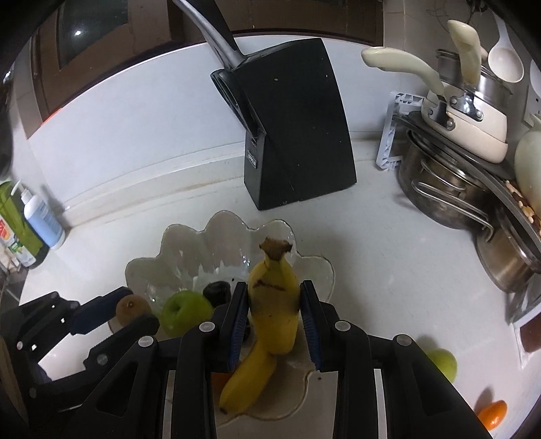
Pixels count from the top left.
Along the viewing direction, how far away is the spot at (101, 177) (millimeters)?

290 millimeters

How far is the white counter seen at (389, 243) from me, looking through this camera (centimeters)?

25.1 centimeters

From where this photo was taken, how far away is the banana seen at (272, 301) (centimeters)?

10.0 centimeters

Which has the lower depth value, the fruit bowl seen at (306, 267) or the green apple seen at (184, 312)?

the green apple

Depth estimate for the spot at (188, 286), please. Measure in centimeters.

20.1 centimeters

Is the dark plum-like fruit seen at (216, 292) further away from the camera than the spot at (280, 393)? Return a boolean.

true

